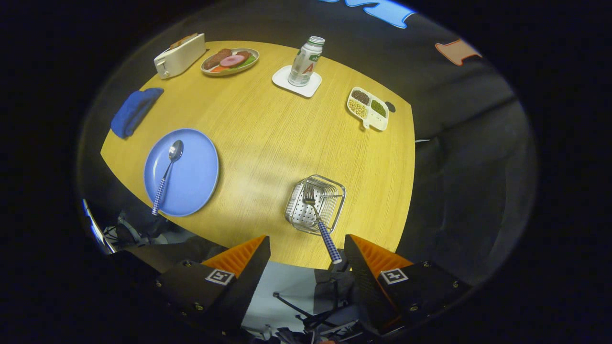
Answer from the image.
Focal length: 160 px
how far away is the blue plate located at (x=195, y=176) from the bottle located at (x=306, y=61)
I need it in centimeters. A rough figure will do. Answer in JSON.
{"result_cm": 38}
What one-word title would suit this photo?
Tabletop
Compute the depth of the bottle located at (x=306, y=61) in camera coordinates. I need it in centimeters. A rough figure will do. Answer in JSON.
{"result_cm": 27}
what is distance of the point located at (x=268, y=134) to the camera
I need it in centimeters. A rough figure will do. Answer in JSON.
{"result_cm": 33}
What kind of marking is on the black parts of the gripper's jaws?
Each jaw has a small square black-and-white marker on it.
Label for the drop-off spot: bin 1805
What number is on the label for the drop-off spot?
The drop-off spot is labelled bin 1805.
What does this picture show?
A fisheye view from above a robot gripper shows a wooden table set with a plate, cutlery, a metal basket, a bottle and several food-like items.
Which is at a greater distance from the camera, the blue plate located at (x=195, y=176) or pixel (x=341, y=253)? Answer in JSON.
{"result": "pixel (x=341, y=253)"}
